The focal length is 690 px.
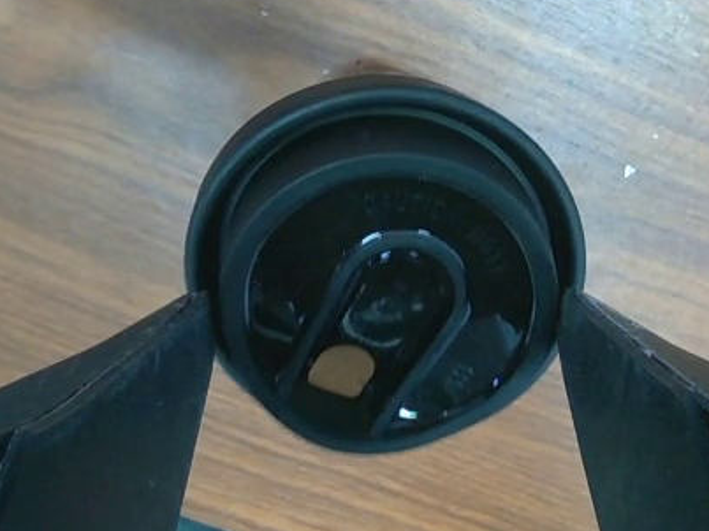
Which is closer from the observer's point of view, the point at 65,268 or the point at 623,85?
the point at 623,85

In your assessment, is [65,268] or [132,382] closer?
[132,382]

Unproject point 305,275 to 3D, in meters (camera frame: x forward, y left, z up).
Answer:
(0.146, 0.010, -0.002)

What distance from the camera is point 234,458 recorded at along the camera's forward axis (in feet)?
0.979

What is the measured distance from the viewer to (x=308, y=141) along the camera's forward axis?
5.60 inches

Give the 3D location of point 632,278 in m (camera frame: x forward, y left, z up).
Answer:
(0.260, -0.106, -0.005)

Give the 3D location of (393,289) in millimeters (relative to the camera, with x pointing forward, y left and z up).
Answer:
(147, -8, -5)

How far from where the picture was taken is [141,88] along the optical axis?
0.232 m

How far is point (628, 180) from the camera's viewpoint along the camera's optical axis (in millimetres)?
243

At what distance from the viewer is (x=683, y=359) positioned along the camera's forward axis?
10.4cm

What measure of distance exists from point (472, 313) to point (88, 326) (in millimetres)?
176

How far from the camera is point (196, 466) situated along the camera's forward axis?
301mm

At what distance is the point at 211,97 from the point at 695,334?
20.6cm

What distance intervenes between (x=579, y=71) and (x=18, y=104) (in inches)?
7.47

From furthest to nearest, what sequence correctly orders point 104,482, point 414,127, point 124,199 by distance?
point 124,199, point 414,127, point 104,482

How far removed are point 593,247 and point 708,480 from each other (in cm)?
18.4

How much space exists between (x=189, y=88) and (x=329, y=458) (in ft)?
0.530

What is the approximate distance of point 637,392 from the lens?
102 mm

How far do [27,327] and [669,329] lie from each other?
0.821 feet

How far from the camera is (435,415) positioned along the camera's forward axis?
16.1 cm

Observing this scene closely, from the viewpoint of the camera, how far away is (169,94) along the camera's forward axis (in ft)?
0.762

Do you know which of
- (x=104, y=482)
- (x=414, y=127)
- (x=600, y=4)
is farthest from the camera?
(x=600, y=4)

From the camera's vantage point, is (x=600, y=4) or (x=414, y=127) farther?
(x=600, y=4)
